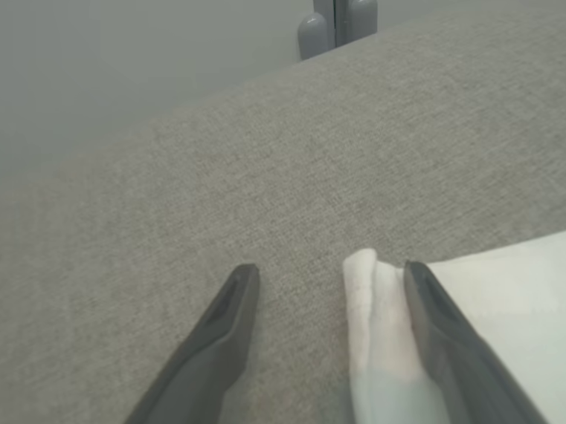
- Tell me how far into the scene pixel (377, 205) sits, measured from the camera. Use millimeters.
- approx. 111 mm
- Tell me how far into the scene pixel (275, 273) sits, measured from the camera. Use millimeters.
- approx. 103 mm
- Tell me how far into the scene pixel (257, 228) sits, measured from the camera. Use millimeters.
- approx. 115 mm
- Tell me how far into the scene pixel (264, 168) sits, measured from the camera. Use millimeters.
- approx. 131 mm
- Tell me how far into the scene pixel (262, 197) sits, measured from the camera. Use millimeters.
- approx. 123 mm
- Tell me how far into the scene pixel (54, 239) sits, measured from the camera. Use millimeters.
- approx. 131 mm
